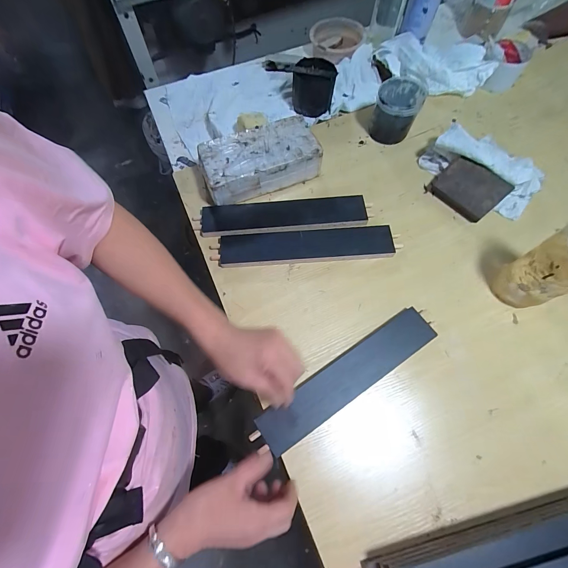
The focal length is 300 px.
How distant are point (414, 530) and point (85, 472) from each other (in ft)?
1.238

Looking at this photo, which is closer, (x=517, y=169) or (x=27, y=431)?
(x=27, y=431)

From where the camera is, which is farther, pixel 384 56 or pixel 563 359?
pixel 384 56

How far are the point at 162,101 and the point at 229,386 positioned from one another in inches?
38.58

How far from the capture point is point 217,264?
1.644 feet

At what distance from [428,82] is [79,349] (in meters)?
0.825

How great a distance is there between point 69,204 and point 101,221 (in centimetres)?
6.0

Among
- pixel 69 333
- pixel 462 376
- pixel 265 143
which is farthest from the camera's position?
pixel 265 143

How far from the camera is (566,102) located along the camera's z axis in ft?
2.129

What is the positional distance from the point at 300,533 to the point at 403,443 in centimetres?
92.3

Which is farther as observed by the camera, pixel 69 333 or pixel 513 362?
pixel 513 362

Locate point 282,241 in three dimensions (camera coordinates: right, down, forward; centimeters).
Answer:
(-0.3, -7.0, 49.7)

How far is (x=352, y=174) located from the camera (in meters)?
0.576

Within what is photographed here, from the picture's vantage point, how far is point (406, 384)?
421 millimetres

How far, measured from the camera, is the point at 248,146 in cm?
51.5

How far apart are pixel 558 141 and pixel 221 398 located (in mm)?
1227

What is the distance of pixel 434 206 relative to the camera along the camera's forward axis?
559 mm

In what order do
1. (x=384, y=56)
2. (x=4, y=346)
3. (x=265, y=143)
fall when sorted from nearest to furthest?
(x=4, y=346)
(x=265, y=143)
(x=384, y=56)

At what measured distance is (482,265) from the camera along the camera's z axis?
50.8 centimetres

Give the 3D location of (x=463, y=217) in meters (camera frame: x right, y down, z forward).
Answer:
(0.315, -0.116, 0.547)

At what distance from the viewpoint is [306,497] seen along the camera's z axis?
370 millimetres

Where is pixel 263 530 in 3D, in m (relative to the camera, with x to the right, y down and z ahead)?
(-0.022, 0.262, 0.305)

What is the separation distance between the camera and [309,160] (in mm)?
521
